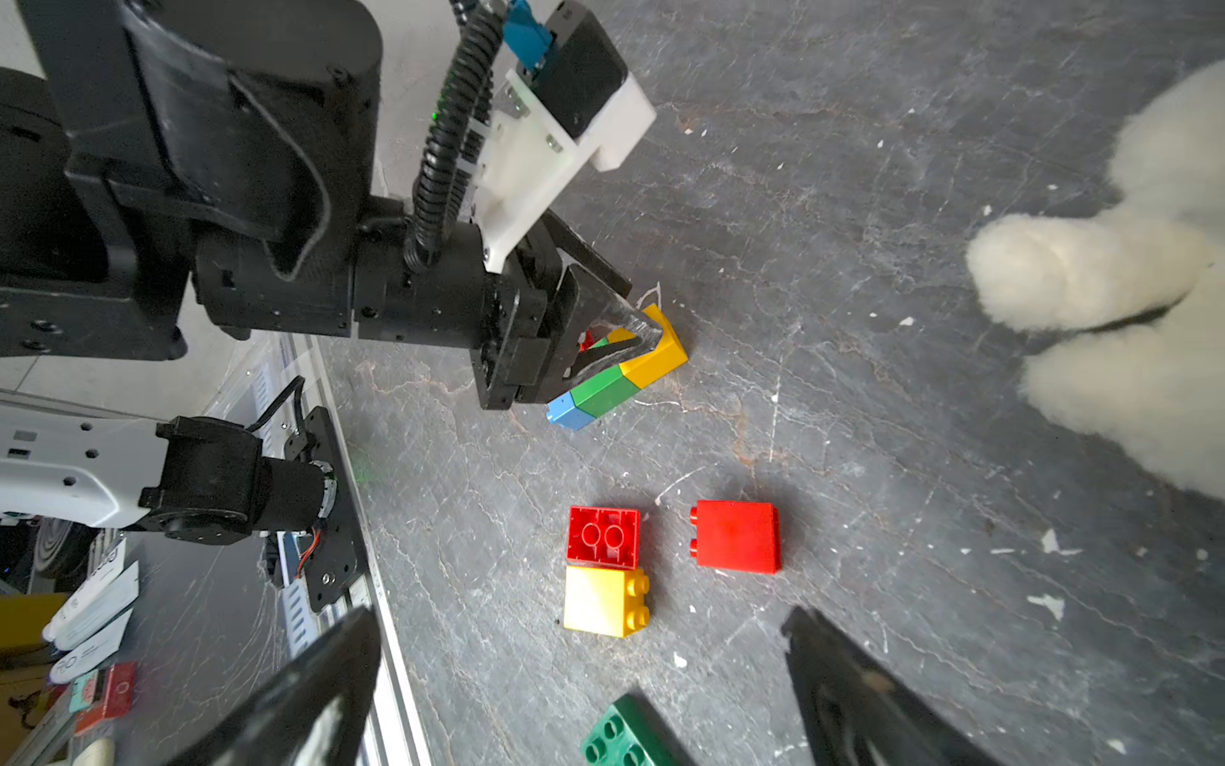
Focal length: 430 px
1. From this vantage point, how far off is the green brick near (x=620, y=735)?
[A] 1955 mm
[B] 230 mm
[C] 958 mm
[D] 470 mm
B
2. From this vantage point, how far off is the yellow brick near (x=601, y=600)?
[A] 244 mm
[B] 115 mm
A
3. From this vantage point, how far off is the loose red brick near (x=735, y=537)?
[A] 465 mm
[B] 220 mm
B
